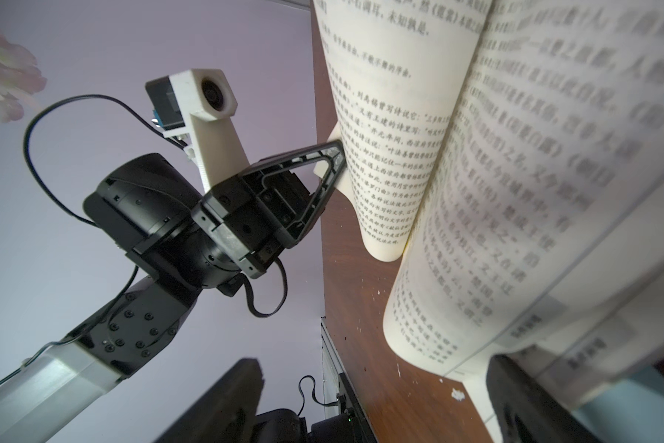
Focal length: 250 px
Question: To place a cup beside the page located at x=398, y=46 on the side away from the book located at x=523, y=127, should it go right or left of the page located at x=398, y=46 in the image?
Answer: left

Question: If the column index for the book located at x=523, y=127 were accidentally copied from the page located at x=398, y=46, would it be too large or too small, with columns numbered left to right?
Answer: too small

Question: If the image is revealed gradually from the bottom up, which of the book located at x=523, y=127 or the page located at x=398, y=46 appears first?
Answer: the book

